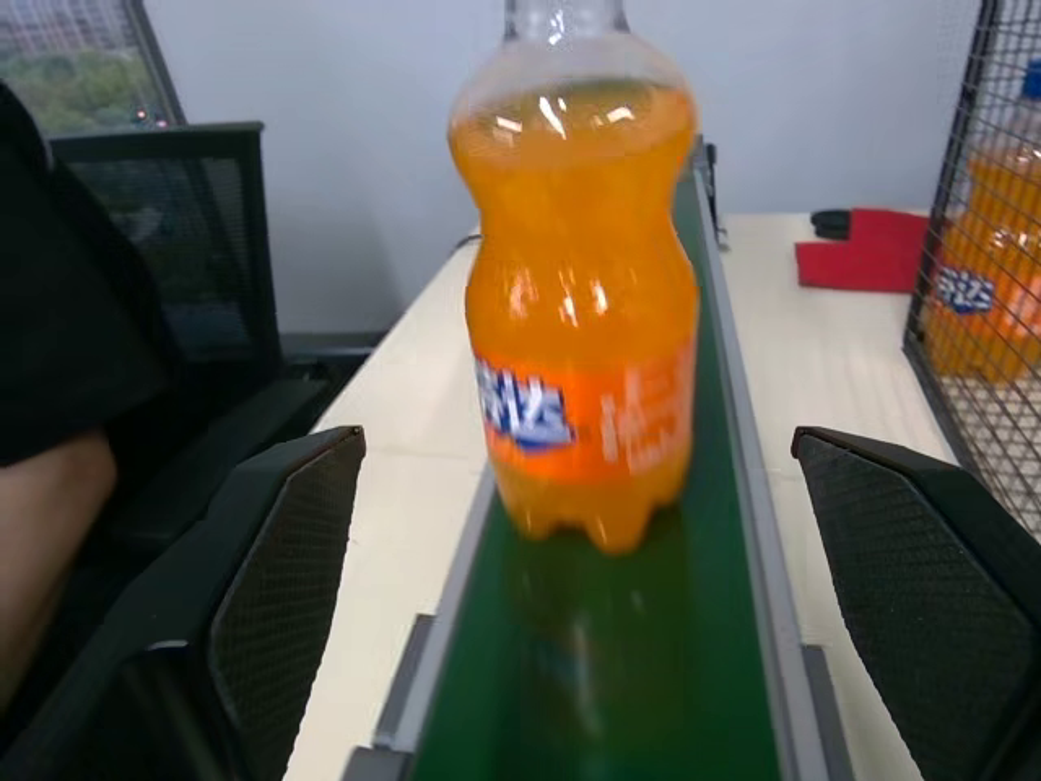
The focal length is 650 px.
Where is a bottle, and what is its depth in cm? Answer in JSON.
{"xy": [573, 130], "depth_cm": 14.1}
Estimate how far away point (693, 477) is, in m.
0.206
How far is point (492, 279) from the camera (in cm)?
16.5
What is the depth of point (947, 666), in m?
0.066
